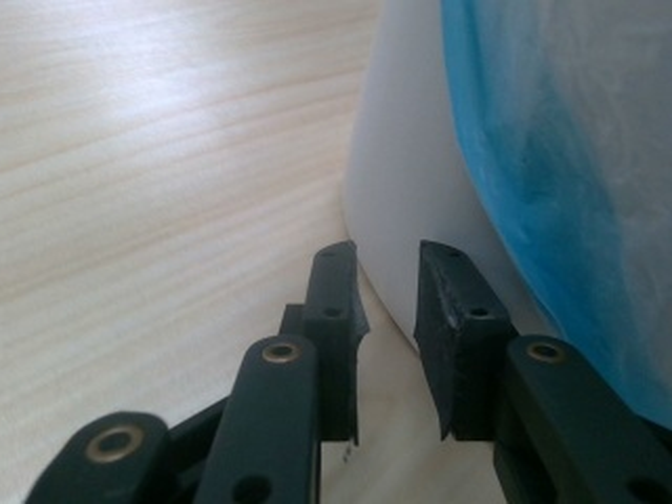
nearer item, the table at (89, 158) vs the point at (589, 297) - The point at (589, 297).
